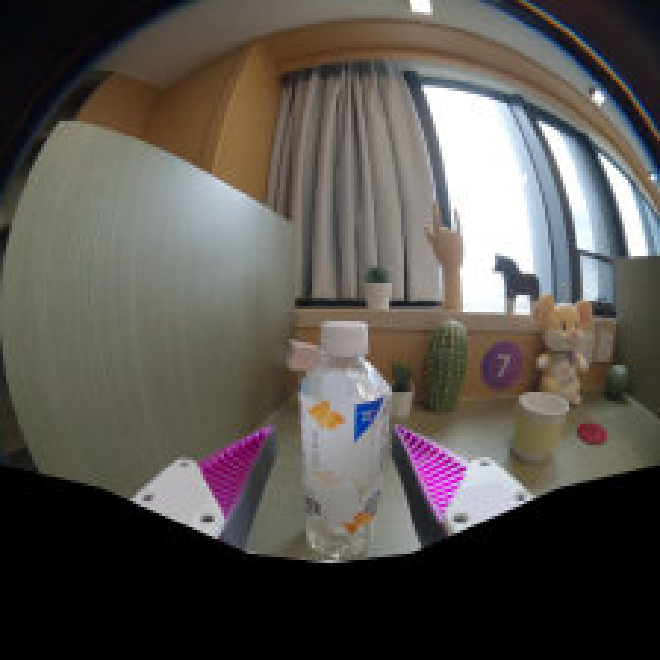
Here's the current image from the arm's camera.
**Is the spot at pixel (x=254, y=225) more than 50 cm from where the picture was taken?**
no

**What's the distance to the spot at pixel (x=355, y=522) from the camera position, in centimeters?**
15.8

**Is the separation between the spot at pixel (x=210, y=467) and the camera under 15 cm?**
yes

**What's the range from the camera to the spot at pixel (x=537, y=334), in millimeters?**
466

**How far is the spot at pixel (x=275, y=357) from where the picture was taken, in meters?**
0.511

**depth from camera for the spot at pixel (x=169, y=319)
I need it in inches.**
9.4

